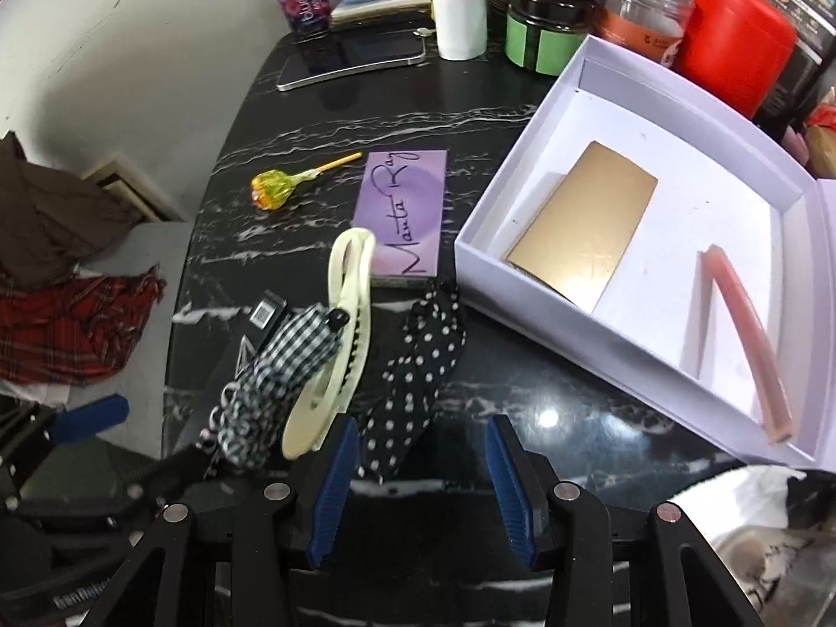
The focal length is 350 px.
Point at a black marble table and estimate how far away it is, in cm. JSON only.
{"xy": [545, 397], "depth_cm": 16.8}
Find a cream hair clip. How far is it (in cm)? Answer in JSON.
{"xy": [337, 351], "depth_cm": 16.0}
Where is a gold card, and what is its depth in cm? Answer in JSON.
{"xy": [585, 230], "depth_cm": 14.6}
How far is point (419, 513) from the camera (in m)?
0.16
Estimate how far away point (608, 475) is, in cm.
15.2
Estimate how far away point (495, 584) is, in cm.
14.3
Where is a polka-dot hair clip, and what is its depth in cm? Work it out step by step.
Position in the image: (412, 374)
Edges: (385, 366), (439, 393)
Span in the image = sqrt((439 - 385)^2 + (393 - 366)^2) = 60 px
Real span: about 2.7 cm
Distance from the camera = focal length * real span / span in the image = 350 * 2.7 / 60 = 15.8 cm
